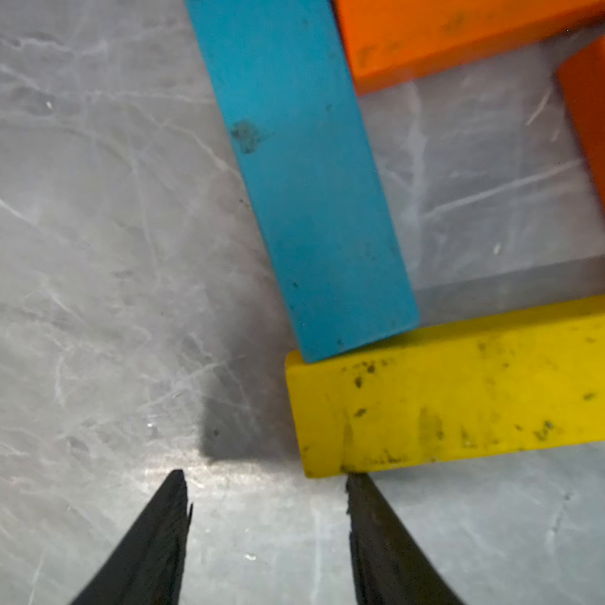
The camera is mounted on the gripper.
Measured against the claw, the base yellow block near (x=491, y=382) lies right.
